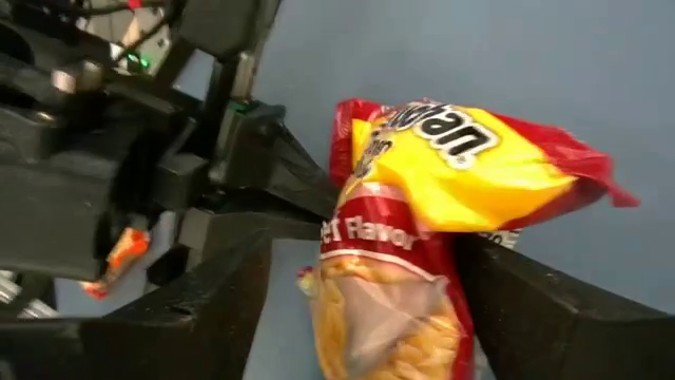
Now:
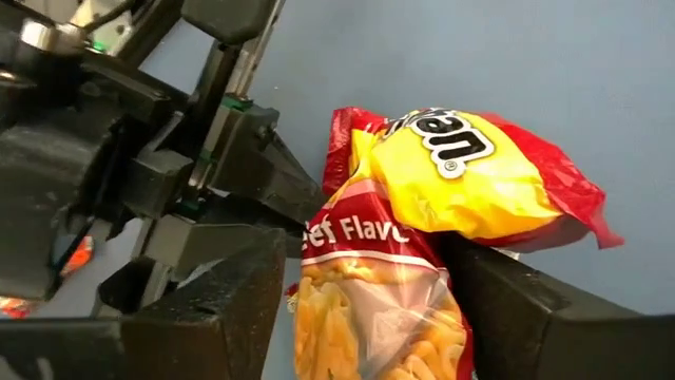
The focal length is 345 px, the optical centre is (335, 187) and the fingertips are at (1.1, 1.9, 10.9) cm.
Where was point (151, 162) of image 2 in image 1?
[171, 165]
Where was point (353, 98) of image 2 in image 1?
[359, 89]
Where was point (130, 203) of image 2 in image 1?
[159, 200]
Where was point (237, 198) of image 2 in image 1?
[250, 193]
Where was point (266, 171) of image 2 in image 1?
[270, 164]
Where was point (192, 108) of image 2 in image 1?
[203, 114]
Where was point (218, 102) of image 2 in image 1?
[225, 107]
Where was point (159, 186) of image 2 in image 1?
[179, 185]
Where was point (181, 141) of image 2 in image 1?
[197, 144]
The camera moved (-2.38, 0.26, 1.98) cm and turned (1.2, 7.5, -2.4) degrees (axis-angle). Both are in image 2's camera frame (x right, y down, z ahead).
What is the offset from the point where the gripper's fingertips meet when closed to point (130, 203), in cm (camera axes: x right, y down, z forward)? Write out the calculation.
Same point in image 1: (159, 200)
Lens distortion: small
Without the rotation = (159, 200) rotated by (-1.2, -7.5, 2.4) degrees = (97, 200)
Shift in x = 97 - 130 = -33 px
Pixels from centre = 97 - 335 = -238 px
Depth = (focal length * move right - pixels from centre * move ahead) / shift = (345 * (-2.38) - (-238) * 1.98) / (-33) = (-821.1 - (-471.24)) / (-33) = -349.86 / (-33) = 10.6 cm
Right of the camera = (x - centre x) * depth / focal length = (130 - 335) * 10.6 / 345 = -6.3 cm
Down from the camera = (y - centre y) * depth / focal length = (203 - 187) * 10.6 / 345 = 0.5 cm
Offset = (right, down, depth) - fingertips = (-6.3, 0.5, 10.6) - (1.1, 1.9, 10.9) = (-7.4, -1.4, -0.3) cm
Would closing now pinch that exact spot? no
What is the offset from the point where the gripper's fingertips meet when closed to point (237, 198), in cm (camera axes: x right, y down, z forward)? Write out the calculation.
Same point in image 1: (250, 193)
Lens distortion: small
Without the rotation = (250, 193) rotated by (-1.2, -7.5, 2.4) degrees = (200, 196)
Shift in x = 200 - 237 = -37 px
Pixels from centre = 200 - 335 = -135 px
Depth = (focal length * move right - pixels from centre * move ahead) / shift = (345 * (-2.38) - (-135) * 1.98) / (-37) = (-821.1 - (-267.3)) / (-37) = -553.8 / (-37) = 15.0 cm
Right of the camera = (x - centre x) * depth / focal length = (237 - 335) * 15.0 / 345 = -4.3 cm
Down from the camera = (y - centre y) * depth / focal length = (198 - 187) * 15.0 / 345 = 0.5 cm
Offset = (right, down, depth) - fingertips = (-4.3, 0.5, 15.0) - (1.1, 1.9, 10.9) = (-5.4, -1.4, 4.1) cm
Would closing now pinch that exact spot? no
